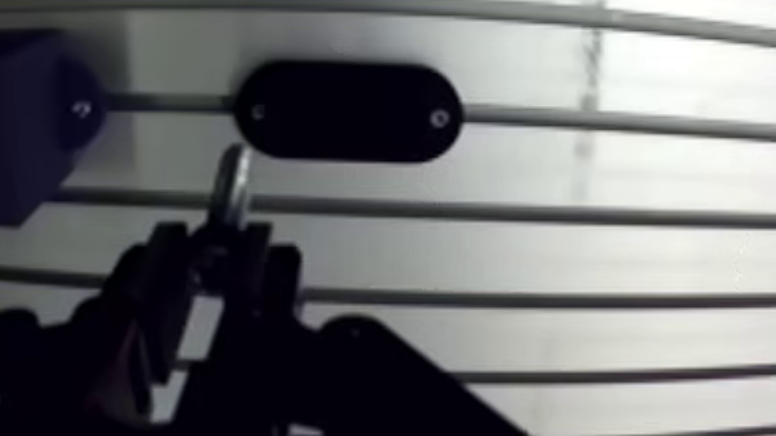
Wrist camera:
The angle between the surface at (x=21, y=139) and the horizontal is 86 deg.
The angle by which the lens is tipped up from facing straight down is 23 deg.
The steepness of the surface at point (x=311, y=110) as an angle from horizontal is 6 deg.
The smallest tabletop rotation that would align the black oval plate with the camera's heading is 86 deg.
